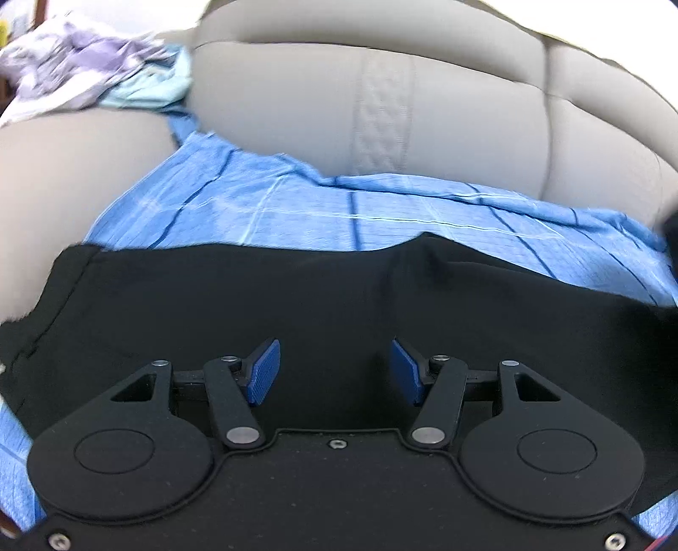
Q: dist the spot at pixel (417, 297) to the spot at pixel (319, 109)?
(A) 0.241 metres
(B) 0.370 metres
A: B
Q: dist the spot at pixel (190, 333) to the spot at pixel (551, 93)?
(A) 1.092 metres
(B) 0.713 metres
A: B
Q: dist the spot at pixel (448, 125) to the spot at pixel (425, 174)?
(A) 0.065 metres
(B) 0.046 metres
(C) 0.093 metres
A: C
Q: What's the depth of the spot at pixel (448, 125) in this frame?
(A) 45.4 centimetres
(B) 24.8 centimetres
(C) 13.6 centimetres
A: A
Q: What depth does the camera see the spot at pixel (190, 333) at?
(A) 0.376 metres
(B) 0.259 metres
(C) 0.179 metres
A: C
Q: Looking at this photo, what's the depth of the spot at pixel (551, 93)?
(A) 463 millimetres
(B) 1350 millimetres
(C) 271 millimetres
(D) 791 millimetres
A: A
